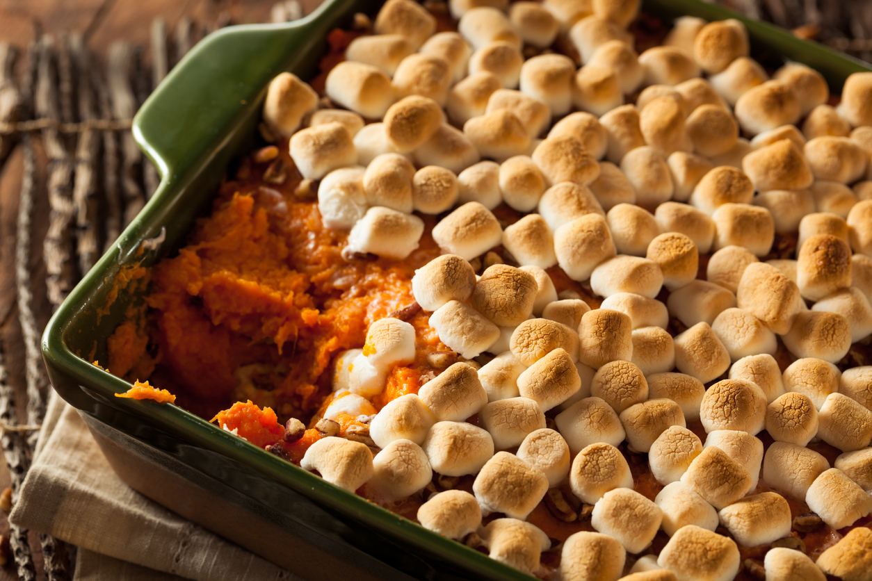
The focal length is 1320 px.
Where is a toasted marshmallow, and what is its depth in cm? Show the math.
Pixel: (627, 276)
Endpoints: (590, 277), (663, 276)
Size in pixels = sqrt((663 - 590)^2 + (277 - 276)^2) = 73 px
True size: about 1.5 cm
Depth = focal length * true size / size in pixels = 1320 * 1.5 / 73 = 27.1 cm
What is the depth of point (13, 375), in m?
0.32
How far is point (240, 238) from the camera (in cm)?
28.7
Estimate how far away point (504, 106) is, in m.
0.30
